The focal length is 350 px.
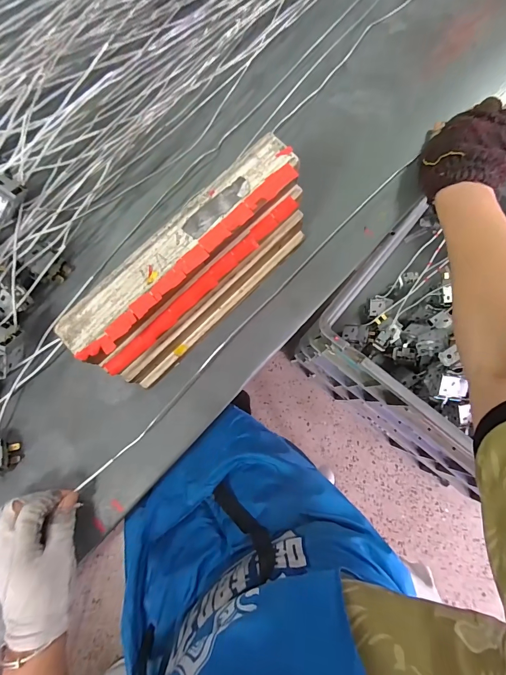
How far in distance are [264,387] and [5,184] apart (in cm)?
87.2

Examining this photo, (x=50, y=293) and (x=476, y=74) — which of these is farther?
(x=476, y=74)

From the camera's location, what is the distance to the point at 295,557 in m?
0.420

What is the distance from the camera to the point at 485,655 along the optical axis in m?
0.180

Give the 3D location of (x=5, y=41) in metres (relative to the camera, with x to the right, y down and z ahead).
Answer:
(-0.271, -0.323, 0.383)

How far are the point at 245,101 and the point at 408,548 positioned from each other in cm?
113.9

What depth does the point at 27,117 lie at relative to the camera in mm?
372

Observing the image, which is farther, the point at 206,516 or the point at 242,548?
the point at 206,516

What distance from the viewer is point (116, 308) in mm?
288

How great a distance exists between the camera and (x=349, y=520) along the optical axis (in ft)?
1.579

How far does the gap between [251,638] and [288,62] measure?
1.997 ft

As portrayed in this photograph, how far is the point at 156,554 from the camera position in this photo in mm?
531

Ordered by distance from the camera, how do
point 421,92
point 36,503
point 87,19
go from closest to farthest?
point 36,503, point 87,19, point 421,92

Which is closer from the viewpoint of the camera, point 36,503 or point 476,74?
point 36,503

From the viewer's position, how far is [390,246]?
56.8 centimetres

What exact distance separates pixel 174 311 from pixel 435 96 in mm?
438

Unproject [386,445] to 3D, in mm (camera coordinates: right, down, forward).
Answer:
(402, 323, 1052)

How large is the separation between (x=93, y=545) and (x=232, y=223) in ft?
1.172

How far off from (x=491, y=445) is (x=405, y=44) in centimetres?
50.9

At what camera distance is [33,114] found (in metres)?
0.373

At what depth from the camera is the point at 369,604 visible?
238 mm

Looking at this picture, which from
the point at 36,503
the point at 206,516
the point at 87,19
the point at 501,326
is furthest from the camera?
the point at 206,516

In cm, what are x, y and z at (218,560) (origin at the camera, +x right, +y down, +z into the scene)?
(-5.0, 32.3, 50.9)
